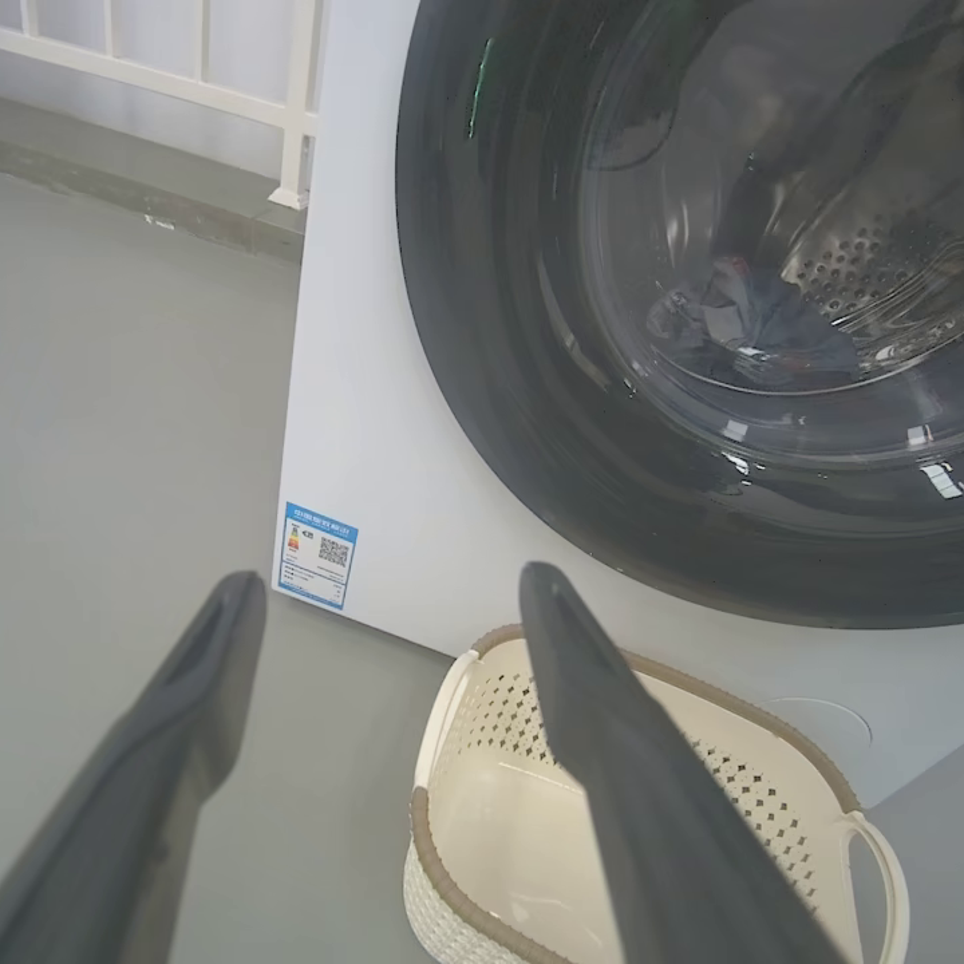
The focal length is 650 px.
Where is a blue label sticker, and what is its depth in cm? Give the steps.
Pixel: (317, 554)
Edge pixels: (281, 550), (351, 563)
Size in pixels = √((351 − 281)² + (563 − 550)²) = 71 px
Real size ≈ 6.6 cm
Distance from the camera = focal length × real size / size in pixels = 650 × 6.6 / 71 = 60.4 cm
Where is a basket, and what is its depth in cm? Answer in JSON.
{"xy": [493, 830], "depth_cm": 52.5}
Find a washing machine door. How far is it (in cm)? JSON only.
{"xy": [493, 403], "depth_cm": 41.1}
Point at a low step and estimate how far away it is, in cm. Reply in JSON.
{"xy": [72, 165], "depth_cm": 121.1}
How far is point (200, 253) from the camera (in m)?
1.224
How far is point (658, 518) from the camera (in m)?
0.423
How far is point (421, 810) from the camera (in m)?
0.374
